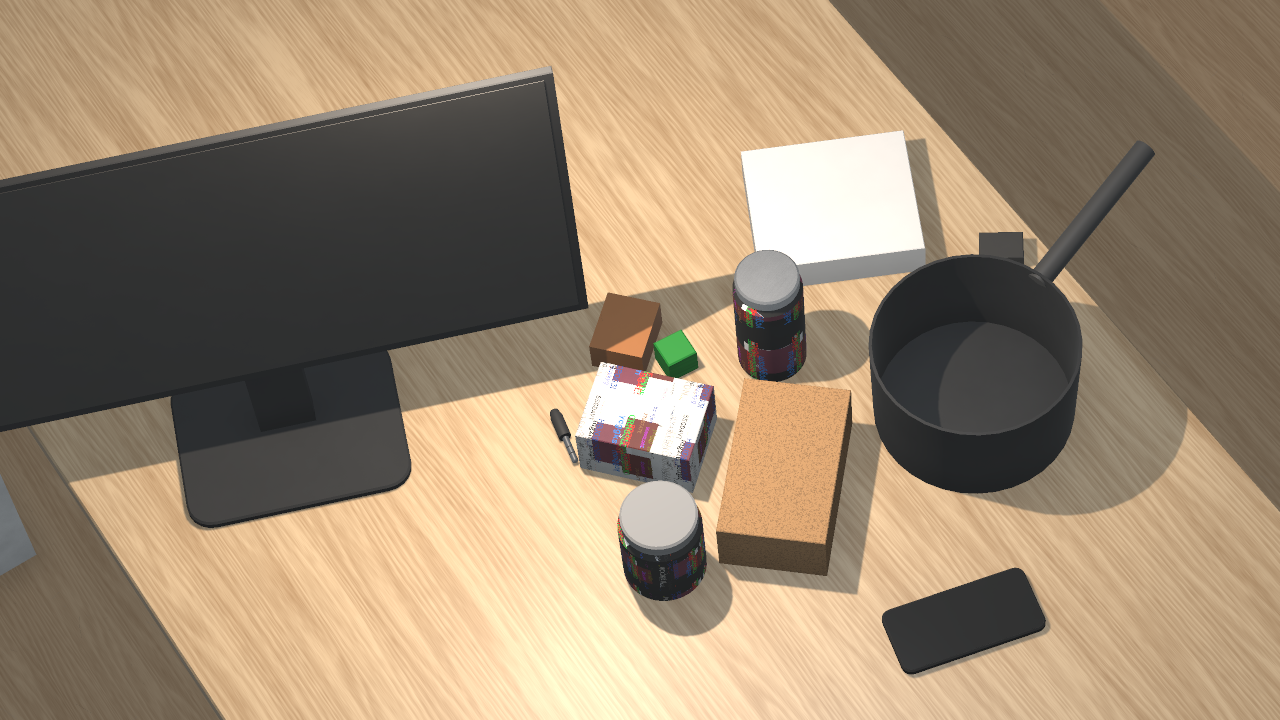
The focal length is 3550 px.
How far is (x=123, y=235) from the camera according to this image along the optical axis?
10.228 feet

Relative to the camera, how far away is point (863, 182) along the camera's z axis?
11.545ft

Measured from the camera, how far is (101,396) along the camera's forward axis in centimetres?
332.4

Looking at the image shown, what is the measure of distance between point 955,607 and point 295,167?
74.6 cm

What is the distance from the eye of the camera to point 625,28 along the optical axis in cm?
369.0

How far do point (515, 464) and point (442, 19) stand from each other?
0.548 metres

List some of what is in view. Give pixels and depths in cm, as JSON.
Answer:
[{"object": "box", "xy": [836, 206], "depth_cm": 350.6}, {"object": "jar", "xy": [662, 541], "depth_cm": 325.2}]

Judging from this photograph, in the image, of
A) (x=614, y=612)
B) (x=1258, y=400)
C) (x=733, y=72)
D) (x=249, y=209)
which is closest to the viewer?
(x=249, y=209)

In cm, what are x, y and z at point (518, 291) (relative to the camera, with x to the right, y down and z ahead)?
(-11.4, -6.4, 331.9)

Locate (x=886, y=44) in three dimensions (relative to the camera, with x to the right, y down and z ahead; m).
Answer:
(0.333, -0.426, 4.789)

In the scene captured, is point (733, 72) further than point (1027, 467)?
Yes

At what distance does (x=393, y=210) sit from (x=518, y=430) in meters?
0.356

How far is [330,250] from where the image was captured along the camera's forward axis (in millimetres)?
3201

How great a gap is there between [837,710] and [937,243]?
0.522m

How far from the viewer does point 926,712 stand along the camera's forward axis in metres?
3.256

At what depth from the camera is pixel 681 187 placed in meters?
3.581

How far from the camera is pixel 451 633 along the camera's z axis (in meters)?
3.333

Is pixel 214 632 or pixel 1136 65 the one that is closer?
pixel 214 632
